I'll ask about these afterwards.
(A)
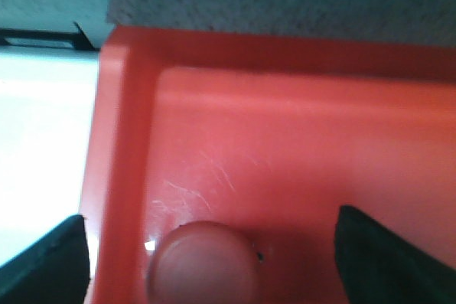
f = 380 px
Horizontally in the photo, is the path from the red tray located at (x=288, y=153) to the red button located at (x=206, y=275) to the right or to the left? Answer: left
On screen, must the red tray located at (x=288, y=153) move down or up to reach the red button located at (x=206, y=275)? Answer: down
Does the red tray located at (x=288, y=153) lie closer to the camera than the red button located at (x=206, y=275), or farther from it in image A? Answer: farther
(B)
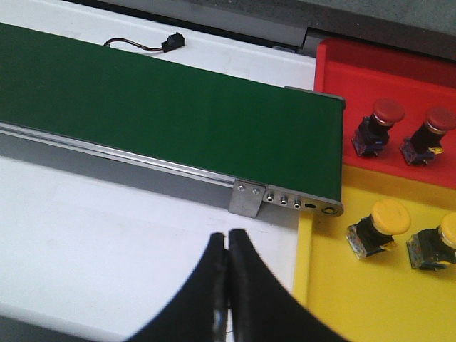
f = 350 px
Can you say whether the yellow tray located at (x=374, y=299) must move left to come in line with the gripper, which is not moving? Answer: yes
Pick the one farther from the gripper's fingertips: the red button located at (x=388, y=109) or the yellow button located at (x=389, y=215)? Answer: red button
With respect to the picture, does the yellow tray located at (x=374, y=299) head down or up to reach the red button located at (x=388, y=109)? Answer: up
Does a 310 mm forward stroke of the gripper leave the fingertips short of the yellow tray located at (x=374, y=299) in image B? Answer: no
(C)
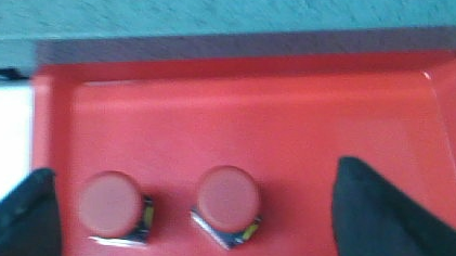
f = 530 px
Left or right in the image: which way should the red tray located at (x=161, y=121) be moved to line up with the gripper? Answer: right
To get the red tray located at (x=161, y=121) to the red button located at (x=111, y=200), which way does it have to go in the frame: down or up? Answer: down
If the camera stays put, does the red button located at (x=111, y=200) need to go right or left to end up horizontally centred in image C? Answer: right
